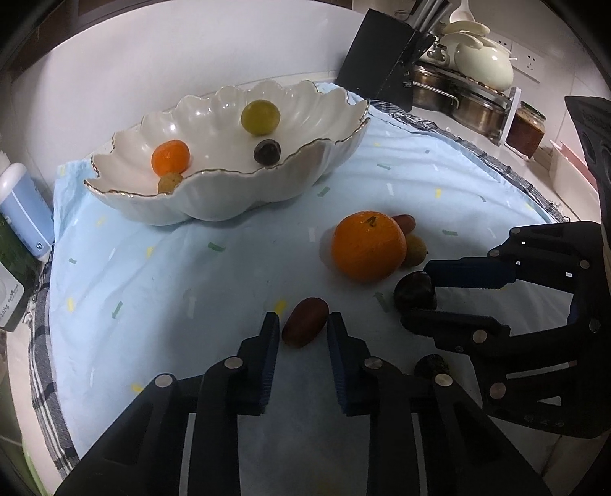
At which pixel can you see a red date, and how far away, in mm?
(306, 322), 119 mm

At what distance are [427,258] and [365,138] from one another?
204 millimetres

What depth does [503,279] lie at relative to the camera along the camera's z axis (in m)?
0.10

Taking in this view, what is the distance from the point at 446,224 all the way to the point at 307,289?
0.14m

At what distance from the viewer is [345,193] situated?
0.654 feet

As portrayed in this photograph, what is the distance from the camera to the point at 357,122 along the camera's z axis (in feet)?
0.58

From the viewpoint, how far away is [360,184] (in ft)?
0.68

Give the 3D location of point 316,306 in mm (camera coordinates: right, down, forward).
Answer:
(7, 25, 125)

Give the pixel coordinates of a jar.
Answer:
[529,128]

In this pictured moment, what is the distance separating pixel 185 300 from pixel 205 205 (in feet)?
0.20

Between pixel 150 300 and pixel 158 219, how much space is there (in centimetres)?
5.6

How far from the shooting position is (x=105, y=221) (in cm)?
18.5

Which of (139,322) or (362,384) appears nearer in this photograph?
(362,384)

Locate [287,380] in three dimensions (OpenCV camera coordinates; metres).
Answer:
(-0.008, 0.063, 0.110)

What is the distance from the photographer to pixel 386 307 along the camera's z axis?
13.5 cm

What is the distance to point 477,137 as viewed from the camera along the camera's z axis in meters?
0.37

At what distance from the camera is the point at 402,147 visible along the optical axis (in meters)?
0.27

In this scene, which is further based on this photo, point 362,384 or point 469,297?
point 469,297

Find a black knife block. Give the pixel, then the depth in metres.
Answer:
[376,74], 0.341 metres

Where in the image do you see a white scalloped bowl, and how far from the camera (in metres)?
(214,206), 0.128 metres

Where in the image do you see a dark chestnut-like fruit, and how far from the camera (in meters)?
[415,291], 0.121 meters
